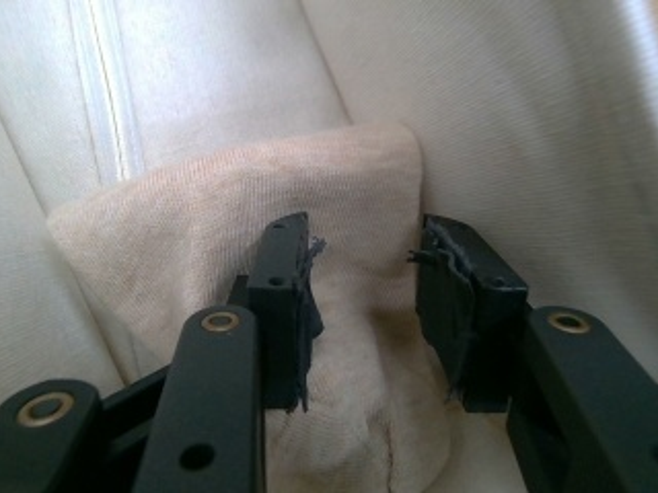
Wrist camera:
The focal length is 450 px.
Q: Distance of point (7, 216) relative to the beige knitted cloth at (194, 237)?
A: 0.045 metres.
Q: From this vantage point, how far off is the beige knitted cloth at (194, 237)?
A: 0.103 metres.
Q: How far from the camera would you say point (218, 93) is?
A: 0.134 metres.
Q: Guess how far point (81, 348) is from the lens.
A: 0.101 metres.
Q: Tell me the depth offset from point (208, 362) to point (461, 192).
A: 0.027 metres.
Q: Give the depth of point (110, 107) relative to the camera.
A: 0.127 metres.
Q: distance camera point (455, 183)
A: 0.092 metres.
